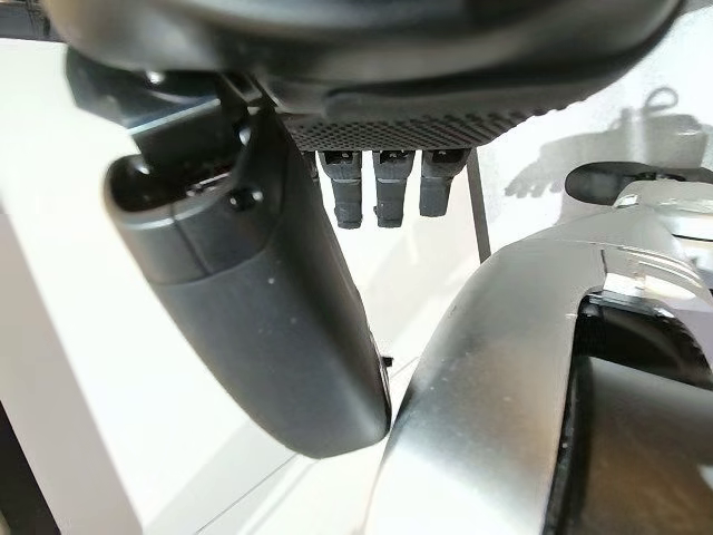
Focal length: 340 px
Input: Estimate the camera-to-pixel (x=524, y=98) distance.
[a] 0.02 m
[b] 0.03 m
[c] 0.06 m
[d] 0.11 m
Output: c
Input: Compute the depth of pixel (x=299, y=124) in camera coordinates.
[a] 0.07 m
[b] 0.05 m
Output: a
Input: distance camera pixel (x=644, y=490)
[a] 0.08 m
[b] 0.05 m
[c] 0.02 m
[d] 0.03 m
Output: a
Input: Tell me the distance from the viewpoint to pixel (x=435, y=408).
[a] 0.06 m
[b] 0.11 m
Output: b
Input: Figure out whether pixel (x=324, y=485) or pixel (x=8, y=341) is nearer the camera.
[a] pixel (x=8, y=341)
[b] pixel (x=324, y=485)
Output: a
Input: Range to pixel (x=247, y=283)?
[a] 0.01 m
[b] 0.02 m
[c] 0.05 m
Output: c
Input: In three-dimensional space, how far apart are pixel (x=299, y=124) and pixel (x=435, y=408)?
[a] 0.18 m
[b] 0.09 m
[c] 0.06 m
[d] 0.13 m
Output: b
